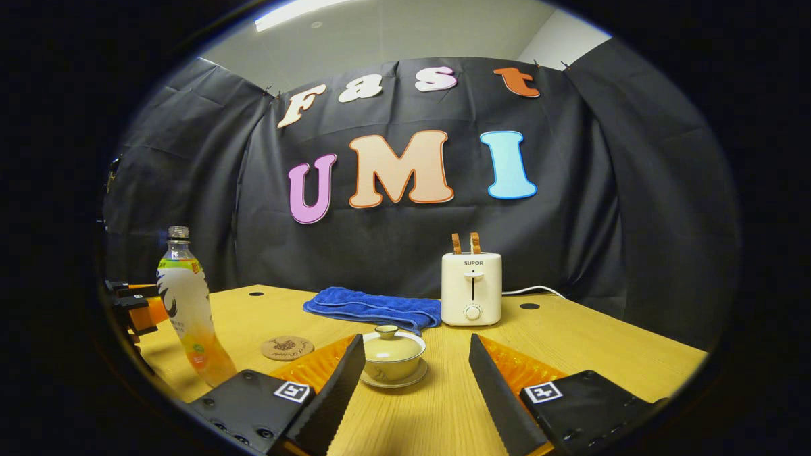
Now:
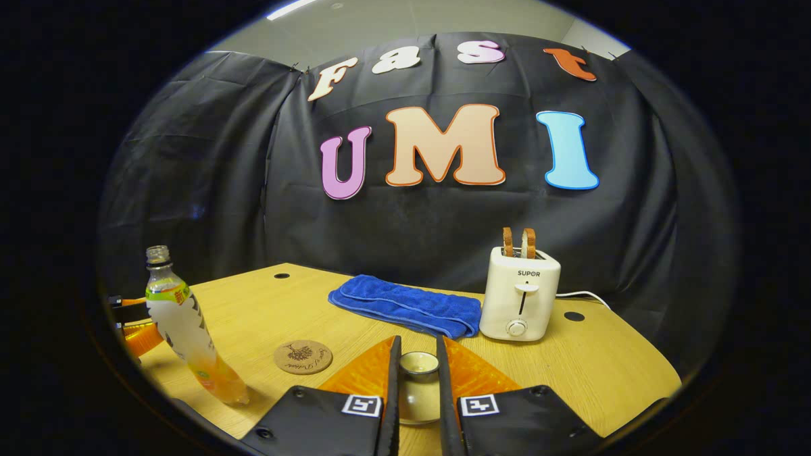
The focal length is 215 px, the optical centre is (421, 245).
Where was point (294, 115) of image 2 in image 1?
[264, 141]
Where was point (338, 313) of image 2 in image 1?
[314, 317]
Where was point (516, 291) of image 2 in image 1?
[466, 279]
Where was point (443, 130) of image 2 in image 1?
[399, 155]
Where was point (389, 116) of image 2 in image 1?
[352, 144]
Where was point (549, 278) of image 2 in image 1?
[492, 266]
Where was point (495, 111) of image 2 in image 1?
[444, 136]
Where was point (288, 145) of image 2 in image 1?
[258, 171]
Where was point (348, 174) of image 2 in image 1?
[314, 199]
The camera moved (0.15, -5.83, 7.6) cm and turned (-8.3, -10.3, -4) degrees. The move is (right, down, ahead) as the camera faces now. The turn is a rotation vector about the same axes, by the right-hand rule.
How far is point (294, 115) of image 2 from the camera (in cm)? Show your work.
Match in image 1: (264, 141)
Lens distortion: too large to triangulate
Depth ≈ 79.6 cm
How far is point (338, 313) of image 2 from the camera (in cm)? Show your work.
Match in image 1: (314, 317)
Lens distortion: too large to triangulate
Depth ≈ 43.6 cm
